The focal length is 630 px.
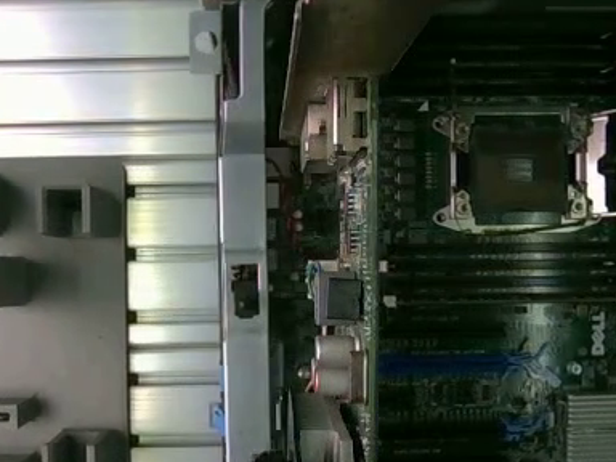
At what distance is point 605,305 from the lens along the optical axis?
38.5 cm

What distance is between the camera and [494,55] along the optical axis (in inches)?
15.38

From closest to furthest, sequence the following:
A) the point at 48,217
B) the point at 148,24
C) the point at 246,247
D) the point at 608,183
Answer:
the point at 246,247, the point at 48,217, the point at 608,183, the point at 148,24

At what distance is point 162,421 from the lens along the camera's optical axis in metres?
0.39

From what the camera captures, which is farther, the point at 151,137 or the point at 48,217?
the point at 151,137

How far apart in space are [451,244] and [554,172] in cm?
7.5

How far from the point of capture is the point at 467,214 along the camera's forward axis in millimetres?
382

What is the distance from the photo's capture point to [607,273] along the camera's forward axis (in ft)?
1.26

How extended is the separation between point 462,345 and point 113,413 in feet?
0.72

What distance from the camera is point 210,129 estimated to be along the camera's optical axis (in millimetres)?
401

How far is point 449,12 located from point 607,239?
0.544 feet

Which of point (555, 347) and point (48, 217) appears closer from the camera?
point (48, 217)

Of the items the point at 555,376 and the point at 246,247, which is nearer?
the point at 246,247

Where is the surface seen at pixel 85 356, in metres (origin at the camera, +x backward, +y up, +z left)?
(-0.386, -0.079, 0.140)

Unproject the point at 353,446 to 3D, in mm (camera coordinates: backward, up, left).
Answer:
(-130, -45, -10)

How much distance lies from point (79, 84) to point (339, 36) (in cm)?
32.4

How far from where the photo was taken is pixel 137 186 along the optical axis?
398 mm

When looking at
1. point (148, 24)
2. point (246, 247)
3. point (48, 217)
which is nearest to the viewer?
point (246, 247)

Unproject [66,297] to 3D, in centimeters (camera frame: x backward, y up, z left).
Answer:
(-38.8, -4.1, 15.1)

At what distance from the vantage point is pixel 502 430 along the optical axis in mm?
376

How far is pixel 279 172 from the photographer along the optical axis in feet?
1.17

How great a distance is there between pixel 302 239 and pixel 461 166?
104 mm

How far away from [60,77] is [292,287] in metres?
0.20
